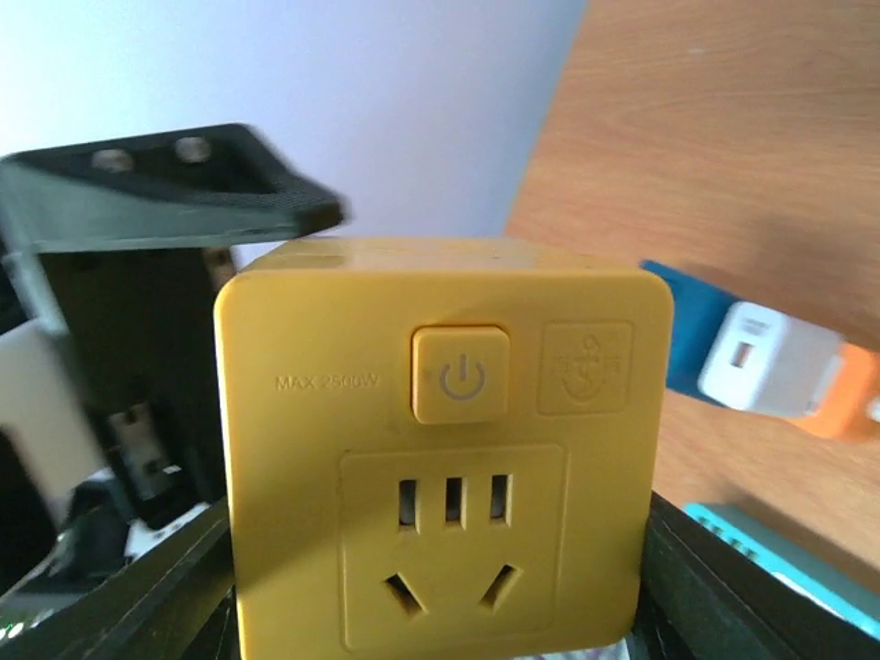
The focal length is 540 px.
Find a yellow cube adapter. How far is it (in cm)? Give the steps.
Location: (442, 404)
Edges: (226, 448), (655, 448)
Size in the image = 655 − 226 = 429 px
Real size ≈ 5.8 cm
Depth = focal length × real size / size in the image = 540 × 5.8 / 429 = 7.3 cm
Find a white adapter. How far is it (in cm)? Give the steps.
Location: (767, 365)
Edges: (714, 344), (825, 385)
Size in the image = √((825 − 714)² + (385 − 344)²) = 118 px
Real size ≈ 5.7 cm
Depth = focal length × real size / size in the image = 540 × 5.7 / 118 = 26.1 cm
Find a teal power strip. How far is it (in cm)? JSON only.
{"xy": [777, 556], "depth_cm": 27.5}
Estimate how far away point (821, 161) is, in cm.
32.6
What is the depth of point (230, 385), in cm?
6.6
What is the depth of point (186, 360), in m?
0.17
